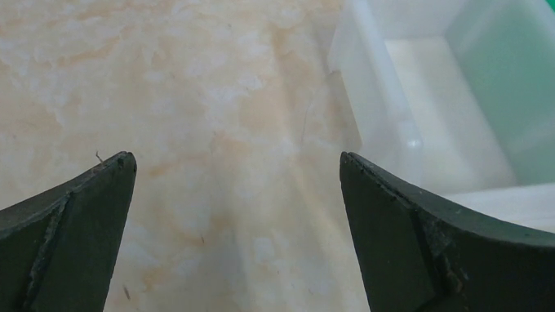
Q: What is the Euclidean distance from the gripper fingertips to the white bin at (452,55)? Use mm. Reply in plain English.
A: The Euclidean distance from the gripper fingertips to the white bin at (452,55) is 246 millimetres.
